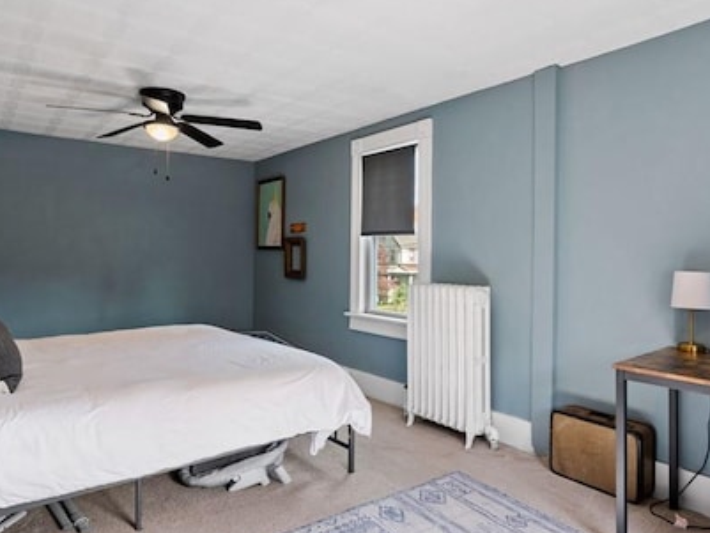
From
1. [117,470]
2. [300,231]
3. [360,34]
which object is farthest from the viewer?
[300,231]

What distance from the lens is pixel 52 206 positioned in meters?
5.22

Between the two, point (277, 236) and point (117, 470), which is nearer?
point (117, 470)

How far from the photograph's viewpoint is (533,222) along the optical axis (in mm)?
3260

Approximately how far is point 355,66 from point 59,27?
155 cm

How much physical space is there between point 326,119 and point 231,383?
8.45 feet

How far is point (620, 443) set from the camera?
2.29 meters

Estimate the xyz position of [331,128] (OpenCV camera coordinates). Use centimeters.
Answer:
(-20, -124, 466)

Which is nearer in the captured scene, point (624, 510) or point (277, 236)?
point (624, 510)

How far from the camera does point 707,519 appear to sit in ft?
8.01

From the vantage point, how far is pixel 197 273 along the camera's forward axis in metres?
6.04

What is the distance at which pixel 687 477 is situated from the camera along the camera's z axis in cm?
257

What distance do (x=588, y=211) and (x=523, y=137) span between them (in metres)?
0.68

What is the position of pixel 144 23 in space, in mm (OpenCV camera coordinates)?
(-1030, -1197, 2598)

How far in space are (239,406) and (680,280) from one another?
2.15 meters

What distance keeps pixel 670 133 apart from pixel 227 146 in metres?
4.11

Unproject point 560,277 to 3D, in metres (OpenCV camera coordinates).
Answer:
(1.27, 0.06, 3.15)

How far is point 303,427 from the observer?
2.71 m

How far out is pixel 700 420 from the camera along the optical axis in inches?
99.2

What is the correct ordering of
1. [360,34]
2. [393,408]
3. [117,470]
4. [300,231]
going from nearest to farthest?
[117,470], [360,34], [393,408], [300,231]

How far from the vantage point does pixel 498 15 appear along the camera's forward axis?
7.96ft

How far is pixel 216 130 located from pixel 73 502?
3.16m

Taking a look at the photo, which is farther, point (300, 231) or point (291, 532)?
point (300, 231)
